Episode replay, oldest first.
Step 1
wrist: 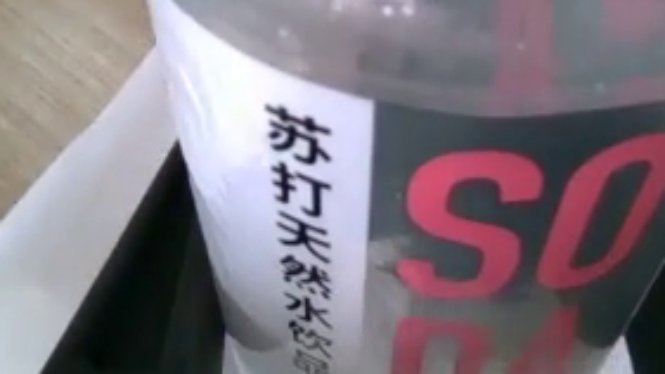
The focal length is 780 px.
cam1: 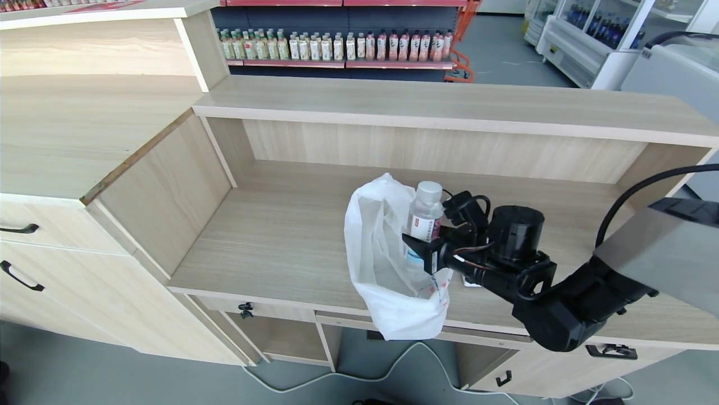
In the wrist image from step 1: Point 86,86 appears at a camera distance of 318 millimetres.
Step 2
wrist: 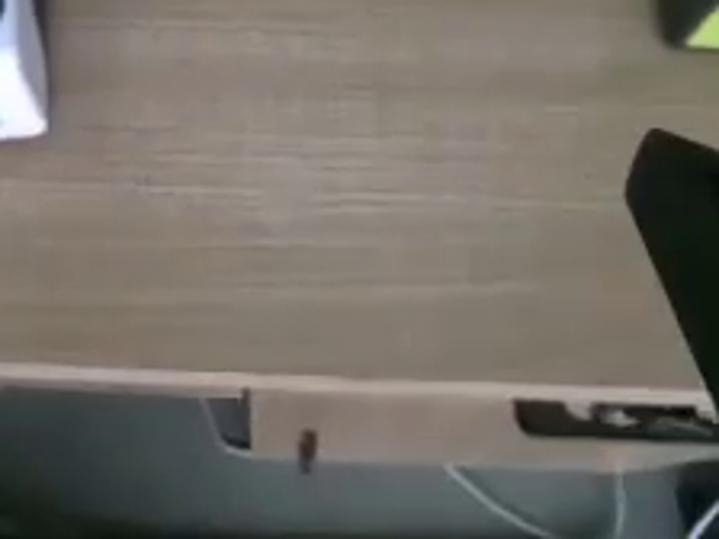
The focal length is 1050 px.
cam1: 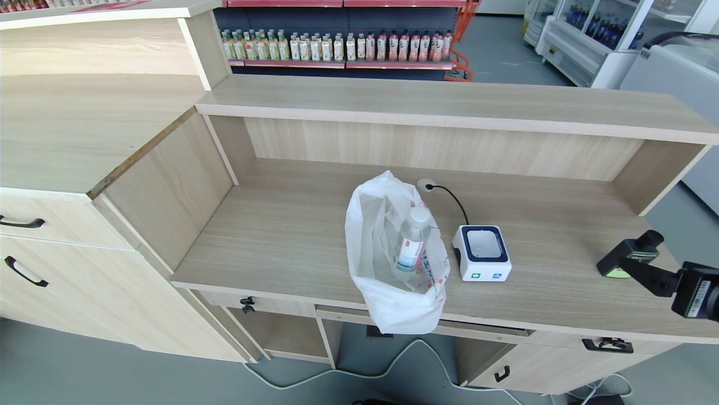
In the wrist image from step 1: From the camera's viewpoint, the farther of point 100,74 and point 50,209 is point 100,74.
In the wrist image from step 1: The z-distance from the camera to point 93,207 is 249 millimetres.
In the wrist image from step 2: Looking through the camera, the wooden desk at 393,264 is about 385 millimetres away.
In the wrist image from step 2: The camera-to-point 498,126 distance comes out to 404 millimetres.
